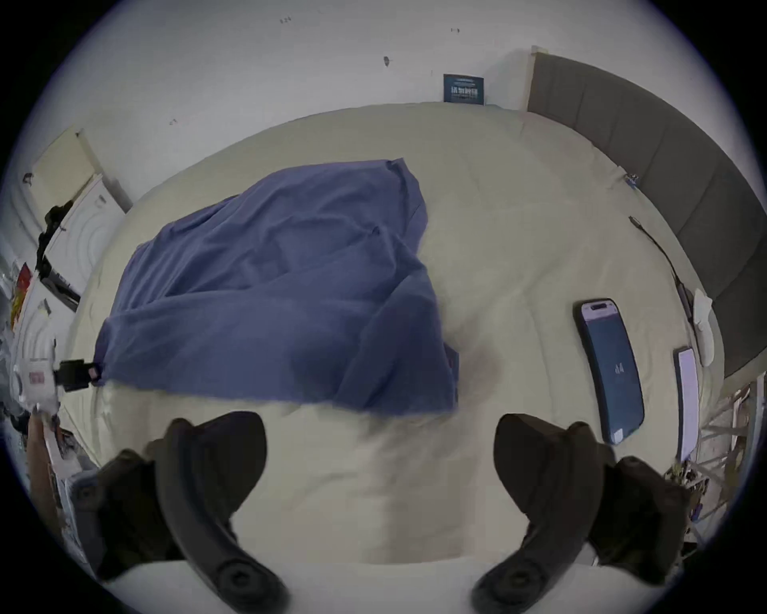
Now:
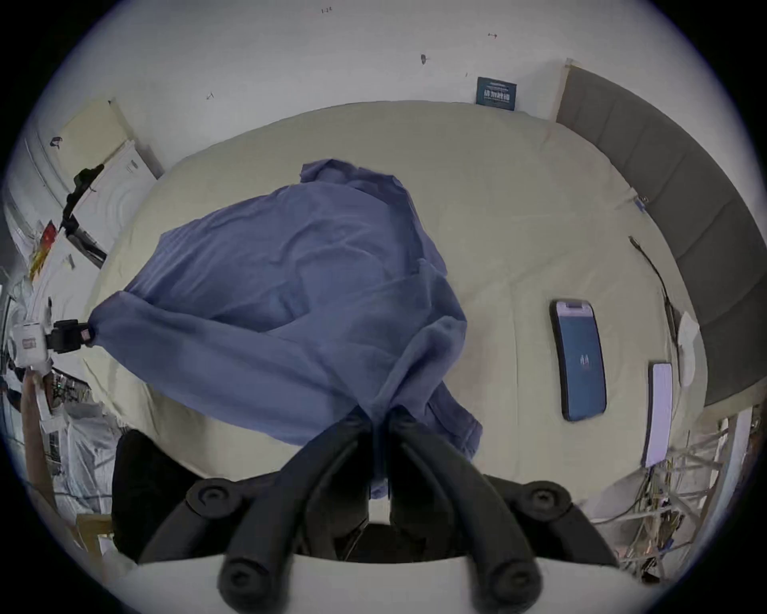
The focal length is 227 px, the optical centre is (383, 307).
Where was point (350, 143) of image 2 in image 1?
[314, 150]
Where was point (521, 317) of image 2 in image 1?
[546, 331]
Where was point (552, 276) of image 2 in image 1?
[568, 274]
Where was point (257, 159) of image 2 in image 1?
[217, 181]
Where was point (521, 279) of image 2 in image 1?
[537, 282]
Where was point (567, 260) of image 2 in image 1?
[579, 252]
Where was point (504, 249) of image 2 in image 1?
[510, 248]
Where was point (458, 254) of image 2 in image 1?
[457, 261]
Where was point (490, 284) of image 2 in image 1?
[502, 294]
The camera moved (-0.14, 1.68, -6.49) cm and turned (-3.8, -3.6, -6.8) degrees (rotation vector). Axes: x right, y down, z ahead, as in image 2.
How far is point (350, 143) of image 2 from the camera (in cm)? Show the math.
In image 1: (314, 150)
Lens distortion: too large to triangulate
Depth by eye ≈ 43.9 cm
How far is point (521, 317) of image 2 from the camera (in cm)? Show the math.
In image 1: (546, 331)
Lens distortion: too large to triangulate
Depth by eye ≈ 23.3 cm
